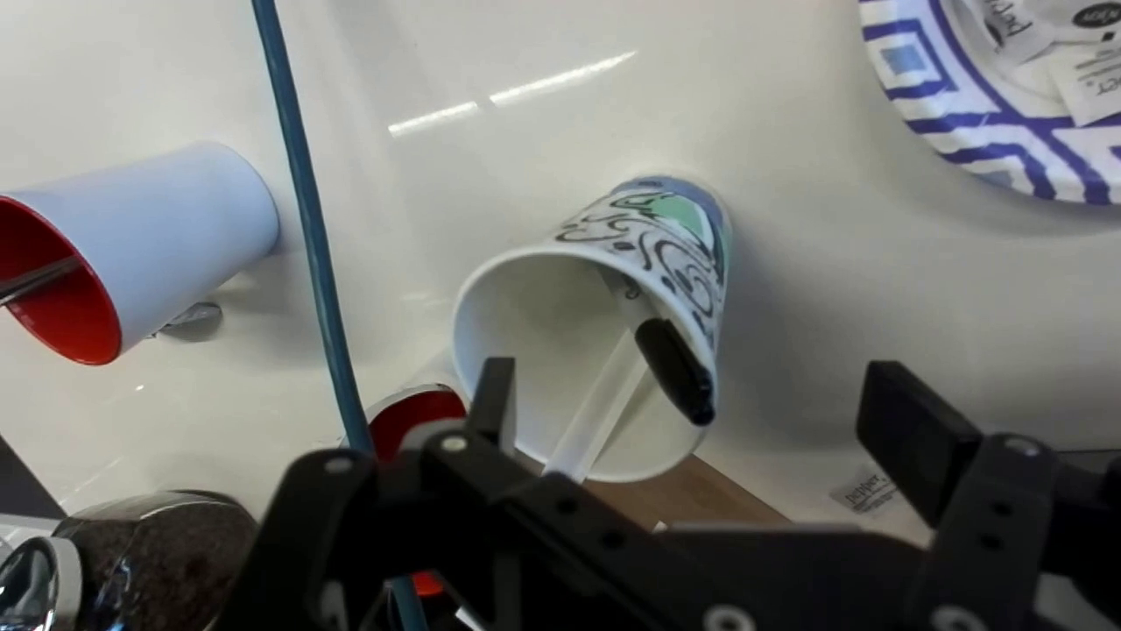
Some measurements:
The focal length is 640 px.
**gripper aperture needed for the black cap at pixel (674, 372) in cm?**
1.3 cm.

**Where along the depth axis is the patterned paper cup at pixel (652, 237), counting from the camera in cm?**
20.1 cm.

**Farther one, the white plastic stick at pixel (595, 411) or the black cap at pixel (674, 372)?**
The white plastic stick.

